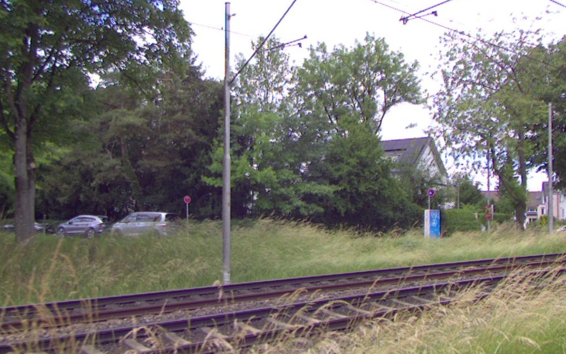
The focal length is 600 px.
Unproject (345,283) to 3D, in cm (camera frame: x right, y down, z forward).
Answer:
(146, 241, 1389)

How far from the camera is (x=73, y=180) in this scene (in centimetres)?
4561

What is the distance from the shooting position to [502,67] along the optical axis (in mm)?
31357

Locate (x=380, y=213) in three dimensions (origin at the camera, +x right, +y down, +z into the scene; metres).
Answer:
(7.47, 2.74, 46.40)

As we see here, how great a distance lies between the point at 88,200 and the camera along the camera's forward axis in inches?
1809

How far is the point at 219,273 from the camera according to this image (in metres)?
17.4

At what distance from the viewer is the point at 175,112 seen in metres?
41.2

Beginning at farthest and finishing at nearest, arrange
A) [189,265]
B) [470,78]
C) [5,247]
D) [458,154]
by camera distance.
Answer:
1. [470,78]
2. [458,154]
3. [189,265]
4. [5,247]

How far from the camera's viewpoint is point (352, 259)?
20109 mm

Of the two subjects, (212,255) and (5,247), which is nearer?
(5,247)

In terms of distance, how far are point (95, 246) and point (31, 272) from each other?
2271mm

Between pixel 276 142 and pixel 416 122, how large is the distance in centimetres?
1114

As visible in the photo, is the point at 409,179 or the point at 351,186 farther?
the point at 409,179

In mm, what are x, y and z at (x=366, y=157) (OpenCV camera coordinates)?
(5867, -1272, 42419)

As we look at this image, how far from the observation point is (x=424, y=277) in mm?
15691

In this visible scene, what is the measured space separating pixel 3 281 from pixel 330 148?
29.7 meters

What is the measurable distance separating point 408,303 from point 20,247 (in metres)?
11.1

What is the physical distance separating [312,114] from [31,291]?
28297 mm

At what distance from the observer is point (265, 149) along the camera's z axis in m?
39.0

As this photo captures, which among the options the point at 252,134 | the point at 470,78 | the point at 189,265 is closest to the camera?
the point at 189,265

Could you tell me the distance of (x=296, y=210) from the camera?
138 feet

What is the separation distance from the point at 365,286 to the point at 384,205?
30.6 meters

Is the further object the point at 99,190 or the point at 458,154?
the point at 99,190
